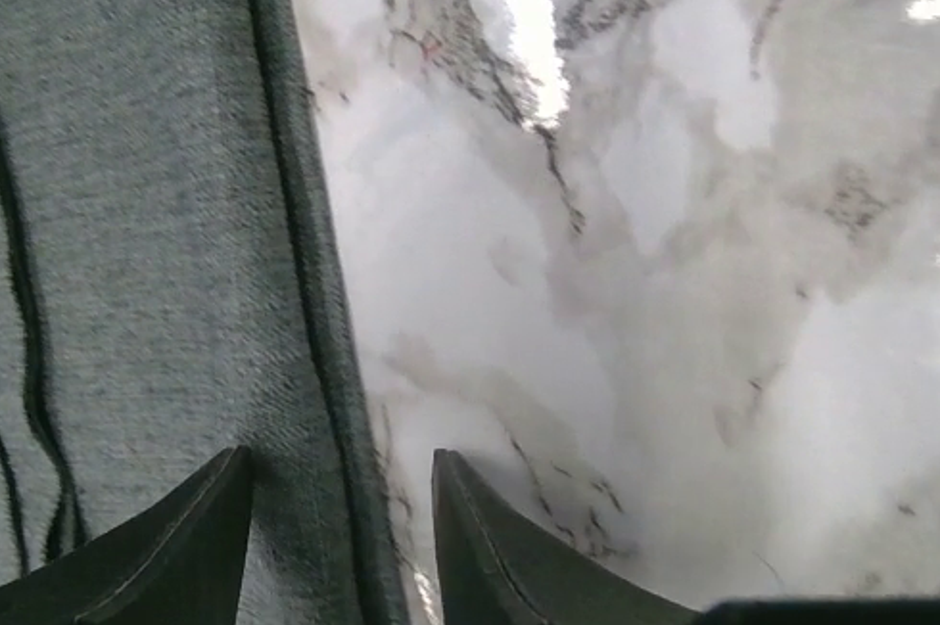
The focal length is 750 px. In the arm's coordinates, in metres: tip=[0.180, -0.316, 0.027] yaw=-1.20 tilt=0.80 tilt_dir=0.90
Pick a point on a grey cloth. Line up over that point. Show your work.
Grey cloth: at (127, 37)
Where the gripper would land: (369, 451)
Gap right in the image ≈ -0.052 m
Gap up in the image ≈ 0.085 m
Image right, in the arm's axes = (cos(yaw), sin(yaw)) = (cos(-1.20), sin(-1.20)) = (0.362, -0.932)
Image up, in the arm's axes = (-sin(yaw), cos(yaw)) = (0.932, 0.362)
Move = gap right * image right + gap up * image up = -0.052 * (0.362, -0.932) + 0.085 * (0.932, 0.362) = (0.060, 0.079) m
New position = tip + move = (0.180, -0.316) + (0.060, 0.079) = (0.240, -0.237) m
Length of the move = sqrt(0.060^2 + 0.079^2) = 0.099 m
Lined up already (within 0.02 m)? 0.099 >= 0.02, so no
